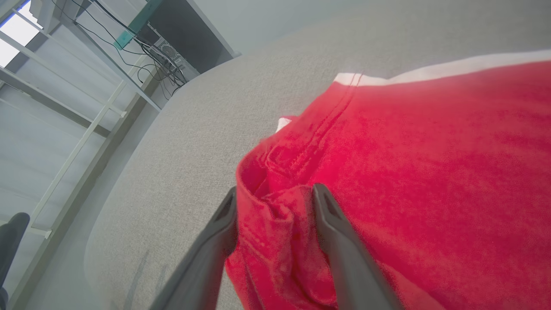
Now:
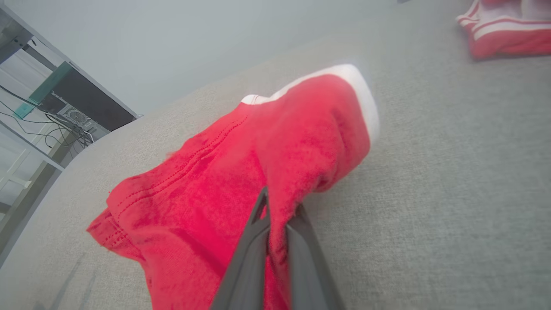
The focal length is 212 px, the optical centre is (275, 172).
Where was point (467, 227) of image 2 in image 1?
out of view
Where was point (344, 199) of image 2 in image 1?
out of view
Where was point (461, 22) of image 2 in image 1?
out of view
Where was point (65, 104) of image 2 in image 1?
[159, 37]
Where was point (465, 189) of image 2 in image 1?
out of view
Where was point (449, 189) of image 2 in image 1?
out of view
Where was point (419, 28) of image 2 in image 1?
out of view
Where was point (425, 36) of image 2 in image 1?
out of view
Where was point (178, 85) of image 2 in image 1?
[286, 16]
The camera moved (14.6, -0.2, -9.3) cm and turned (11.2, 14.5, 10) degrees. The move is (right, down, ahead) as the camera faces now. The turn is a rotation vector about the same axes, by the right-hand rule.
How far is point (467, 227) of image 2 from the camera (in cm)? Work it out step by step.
In image 1: out of view, so can't triangulate
Depth by eye ~ 11.7 cm
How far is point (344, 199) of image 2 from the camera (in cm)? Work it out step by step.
In image 1: out of view, so can't triangulate
Depth by eye ~ 15.5 cm
